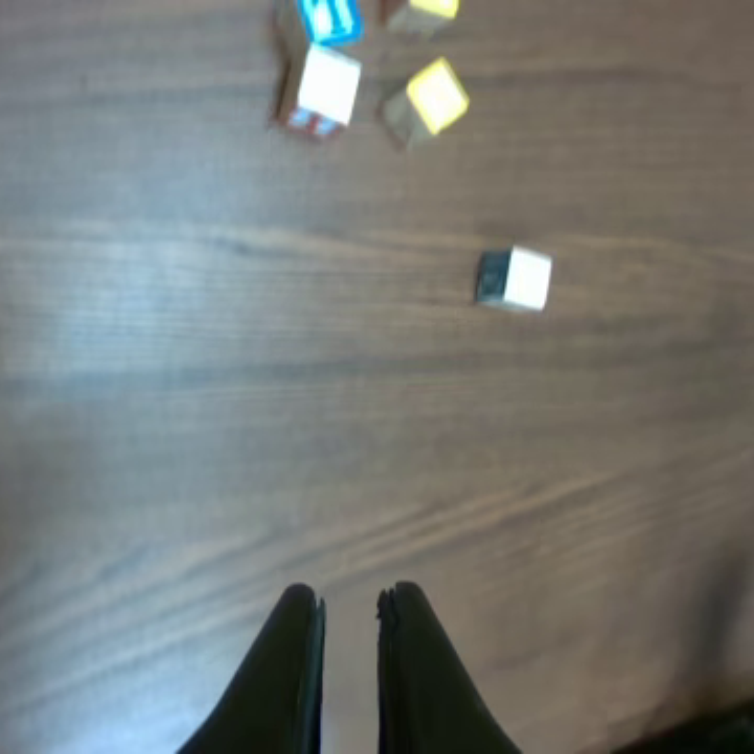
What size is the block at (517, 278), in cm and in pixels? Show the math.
Actual span ≈ 4.1 cm
Opposite edges: (481, 274), (549, 283)
Apparent span = √((549 − 481)² + (283 − 274)²) = 69 px
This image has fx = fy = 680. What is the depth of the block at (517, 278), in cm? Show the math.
Depth = focal length × actual span / apparent span = 680 × 4.1 / 69 = 40.4 cm
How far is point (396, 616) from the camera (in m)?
0.08
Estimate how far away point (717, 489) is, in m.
0.52
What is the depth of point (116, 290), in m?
0.33
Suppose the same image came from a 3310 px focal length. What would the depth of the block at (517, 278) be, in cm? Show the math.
Depth = focal length × actual span / apparent span = 3310 × 4.1 / 69 = 196.7 cm
